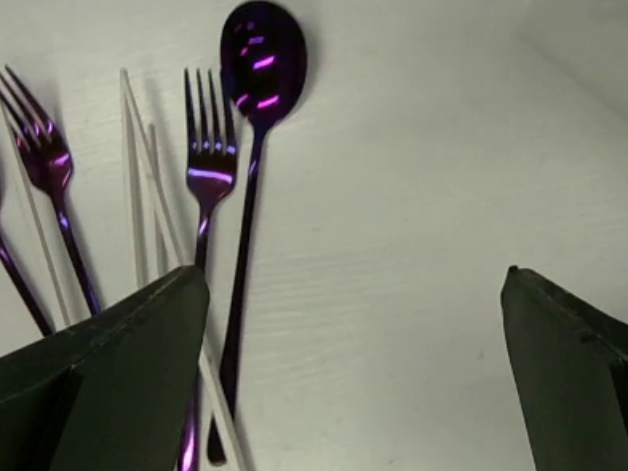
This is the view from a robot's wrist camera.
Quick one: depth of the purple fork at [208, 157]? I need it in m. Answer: 0.29 meters.
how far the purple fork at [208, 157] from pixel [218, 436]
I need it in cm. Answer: 13 centimeters.
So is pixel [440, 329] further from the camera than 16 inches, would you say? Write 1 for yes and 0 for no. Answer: 0
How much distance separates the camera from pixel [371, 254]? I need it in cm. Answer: 28 centimeters.
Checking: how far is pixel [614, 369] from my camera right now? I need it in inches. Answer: 3 inches.
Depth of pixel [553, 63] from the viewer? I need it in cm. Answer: 26 centimeters.
